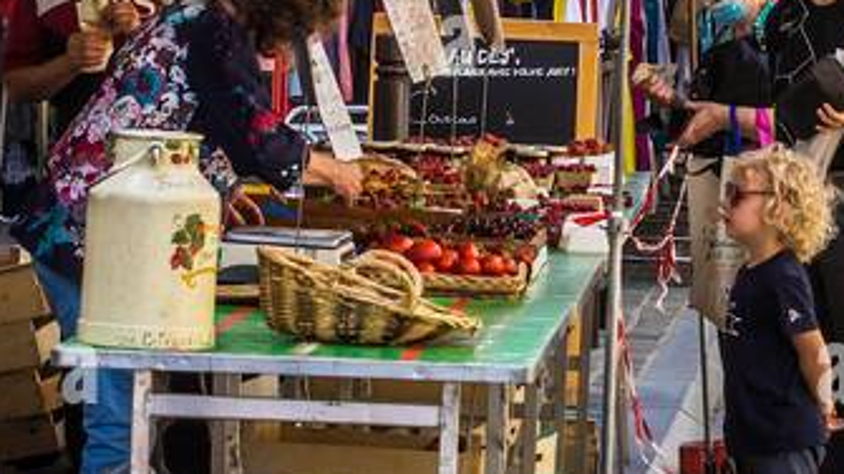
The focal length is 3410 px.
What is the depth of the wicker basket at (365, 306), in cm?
671.9
